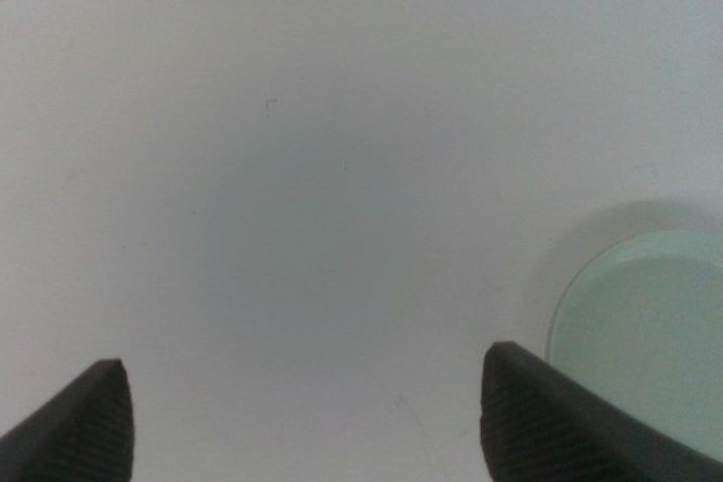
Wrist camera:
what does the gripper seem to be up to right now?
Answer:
it's open over the surface and not holding anything, so the exact task isn't clear.
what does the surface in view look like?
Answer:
it's a plain, pale greyish-white surface with a few small marks and scratches.
Where does the green bowl at <651, 334> sit laterally compared with the fingertips, in mm?
Answer:
Right by 227 mm.
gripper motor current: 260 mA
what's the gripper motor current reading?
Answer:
260 mA
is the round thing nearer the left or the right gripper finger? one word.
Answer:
right
